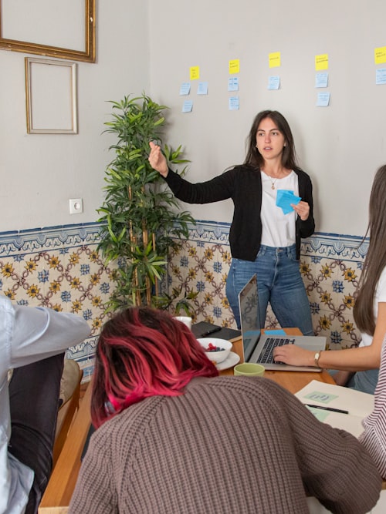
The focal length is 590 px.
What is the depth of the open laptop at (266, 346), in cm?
202.1
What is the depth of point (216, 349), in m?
1.97
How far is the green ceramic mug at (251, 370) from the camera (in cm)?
172.9
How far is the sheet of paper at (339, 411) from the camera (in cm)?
163.7
